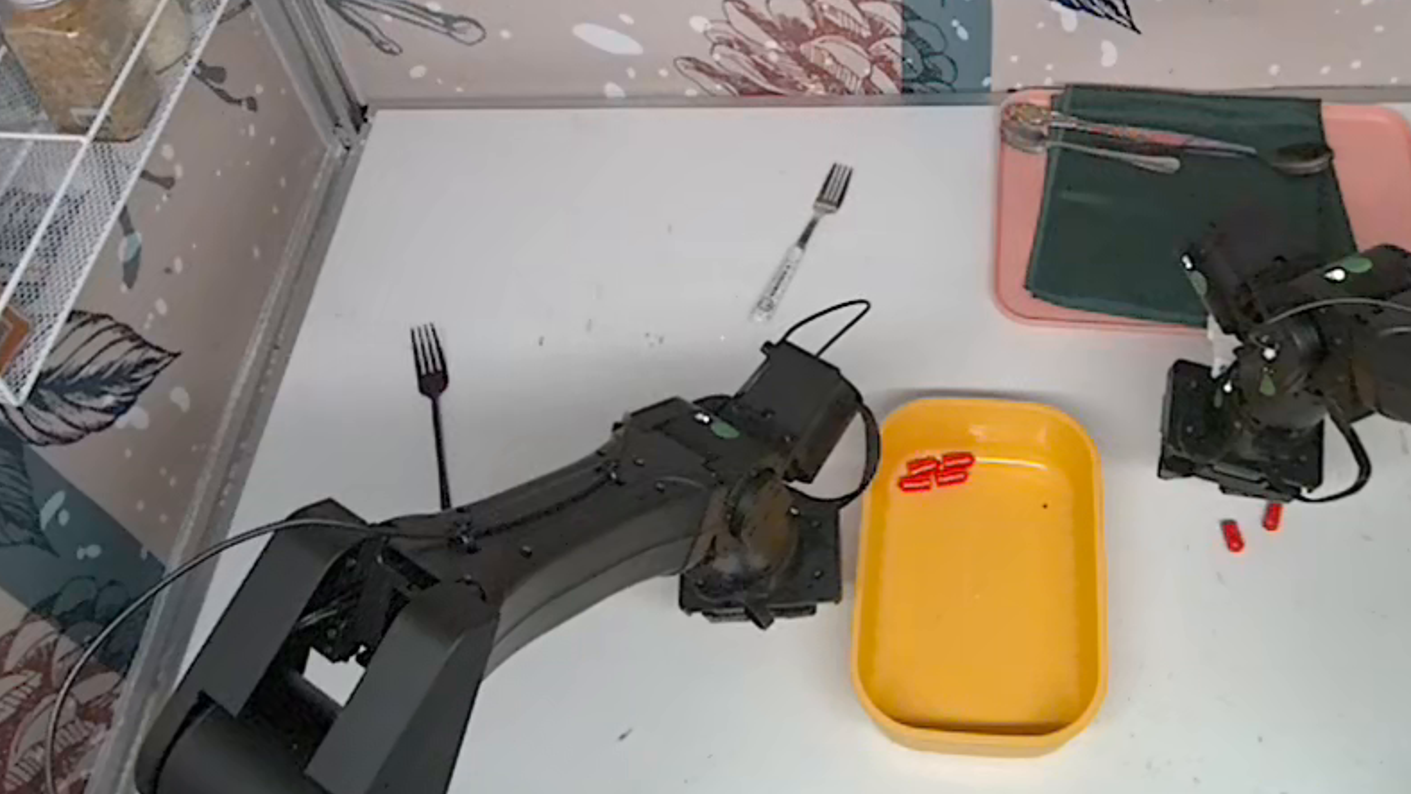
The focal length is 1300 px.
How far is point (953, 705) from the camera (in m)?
0.87
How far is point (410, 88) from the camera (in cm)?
126.5
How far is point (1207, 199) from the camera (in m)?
1.16
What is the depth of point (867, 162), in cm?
117.3
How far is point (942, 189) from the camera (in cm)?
116.8
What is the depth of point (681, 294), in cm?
109.5
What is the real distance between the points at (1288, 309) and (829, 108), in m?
0.65
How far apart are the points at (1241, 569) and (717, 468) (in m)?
0.47
